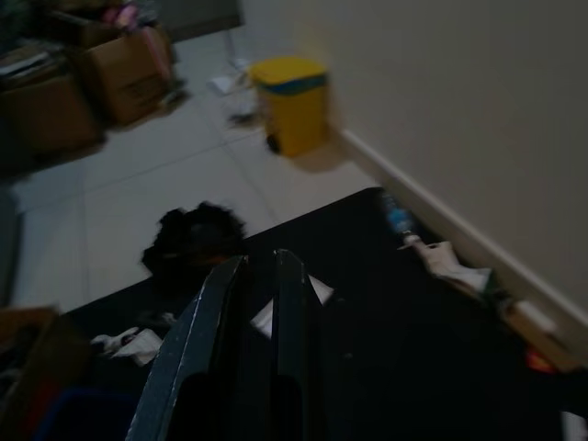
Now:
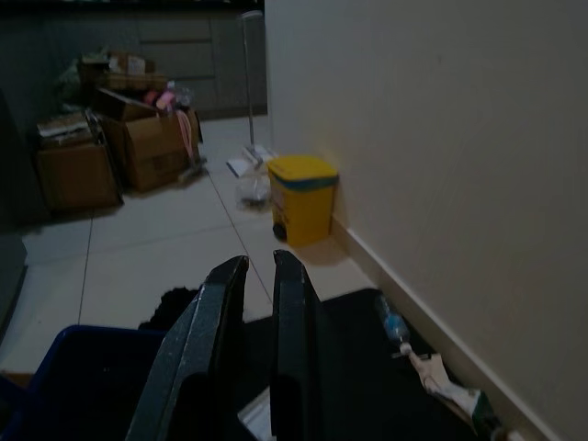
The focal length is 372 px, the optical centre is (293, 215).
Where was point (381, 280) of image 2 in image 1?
[384, 178]
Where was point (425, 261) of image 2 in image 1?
[427, 148]
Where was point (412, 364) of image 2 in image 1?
[419, 252]
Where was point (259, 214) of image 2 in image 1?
[250, 130]
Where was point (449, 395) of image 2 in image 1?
[458, 276]
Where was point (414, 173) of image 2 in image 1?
[408, 51]
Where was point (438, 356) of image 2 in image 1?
[448, 243]
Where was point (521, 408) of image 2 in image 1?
[530, 278]
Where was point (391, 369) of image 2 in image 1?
[400, 261]
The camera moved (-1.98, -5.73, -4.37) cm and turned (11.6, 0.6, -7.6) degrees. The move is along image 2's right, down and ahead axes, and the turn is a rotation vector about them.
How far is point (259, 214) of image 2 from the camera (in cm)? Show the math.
Same point in image 1: (250, 130)
Lens distortion: small
Without the rotation = (250, 130) rotated by (-11.6, -0.6, 7.6) degrees = (254, 201)
Shift in y = 201 - 214 = -13 px
Pixels from centre = 201 - 215 = -14 px
Depth = (focal length * move down - pixels from centre * move ahead) / shift = (372 * (-5.73) - (-14) * (-4.37)) / (-13) = (-2131.56 - 61.18) / (-13) = -2192.74 / (-13) = 168.7 cm
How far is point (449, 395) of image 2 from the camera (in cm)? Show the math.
Same point in image 1: (458, 276)
Lens distortion: small
Without the rotation = (458, 276) rotated by (-11.6, -0.6, 7.6) degrees = (448, 379)
Shift in y = 379 - 395 = -16 px
Pixels from centre = 379 - 215 = 164 px
Depth = (focal length * move down - pixels from centre * move ahead) / shift = (372 * (-5.73) - 164 * (-4.37)) / (-16) = (-2131.56 - (-716.68)) / (-16) = -1414.88 / (-16) = 88.4 cm
